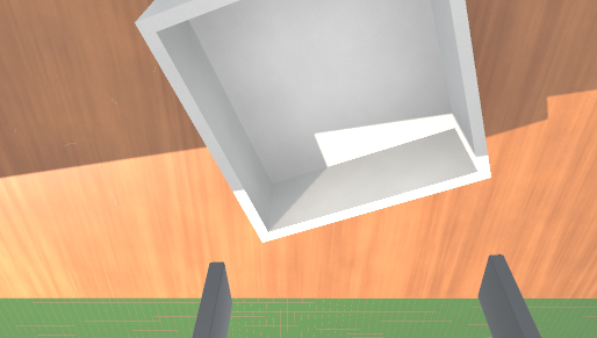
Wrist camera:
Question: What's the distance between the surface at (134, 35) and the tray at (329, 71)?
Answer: Close to 9.5 centimeters.

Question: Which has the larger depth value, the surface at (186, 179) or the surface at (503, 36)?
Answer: The surface at (186, 179) is the farther one.

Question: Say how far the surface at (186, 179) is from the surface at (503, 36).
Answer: The distance is about 18.7 centimeters.

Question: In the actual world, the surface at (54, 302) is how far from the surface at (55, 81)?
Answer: I get 154.9 centimeters.

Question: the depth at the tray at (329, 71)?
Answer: Somewhere near 23.9 centimeters.

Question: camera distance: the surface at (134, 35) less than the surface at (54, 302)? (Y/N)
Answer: Y

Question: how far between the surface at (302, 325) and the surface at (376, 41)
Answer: Around 153.1 centimeters, point to point.

